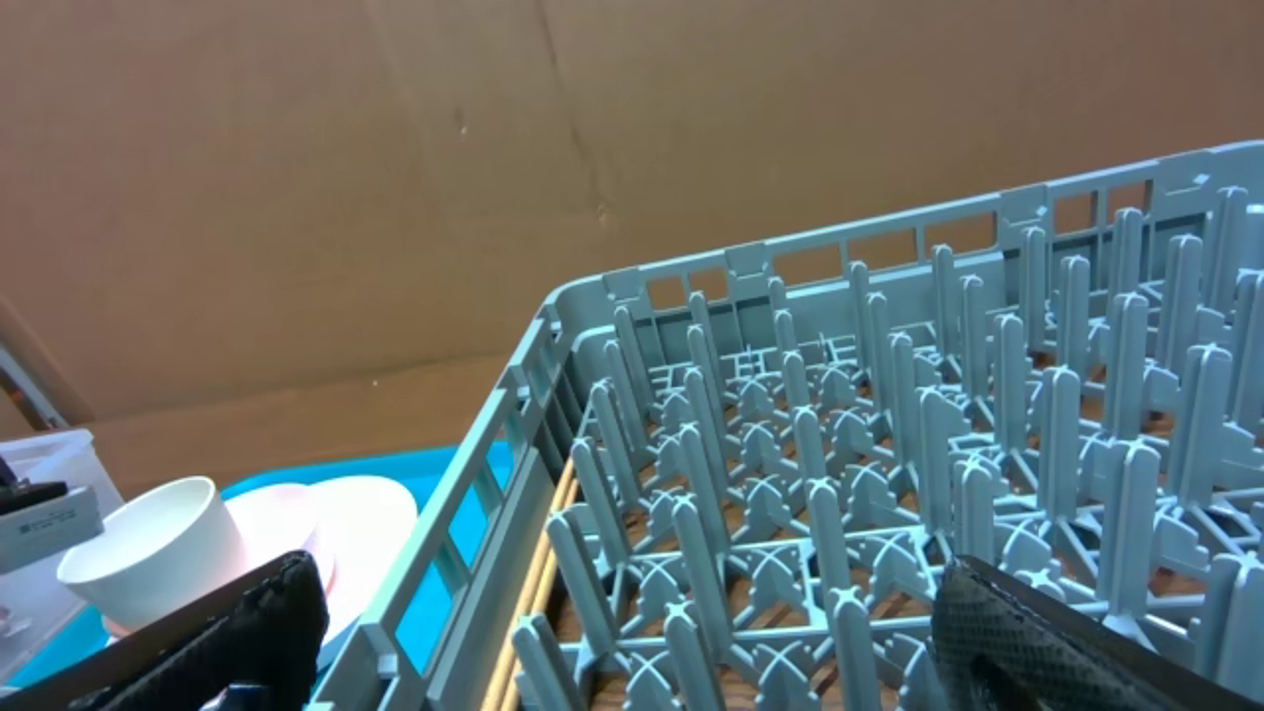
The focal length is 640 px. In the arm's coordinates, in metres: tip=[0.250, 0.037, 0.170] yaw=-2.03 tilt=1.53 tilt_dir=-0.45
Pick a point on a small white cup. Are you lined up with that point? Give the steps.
Small white cup: pixel (147, 553)
Spot straight below the gripper: below the image
Offset right in the image ≈ -0.266 m
Offset up in the image ≈ 0.164 m
Image right, in the arm's axes = (cos(yaw), sin(yaw)) = (cos(-2.03), sin(-2.03)) = (-0.443, -0.896)
Image up, in the arm's axes = (-sin(yaw), cos(yaw)) = (0.896, -0.443)
Move = offset right * image right + offset up * image up = -0.266 * (-0.443, -0.896) + 0.164 * (0.896, -0.443) = (0.265, 0.166) m
Goal = tip + move = (0.250, 0.037) + (0.265, 0.166) = (0.515, 0.203) m
Distance to move = sqrt(0.265^2 + 0.166^2) = 0.313 m
Lined up (within 0.02 m)? 0.313 >= 0.02, so no
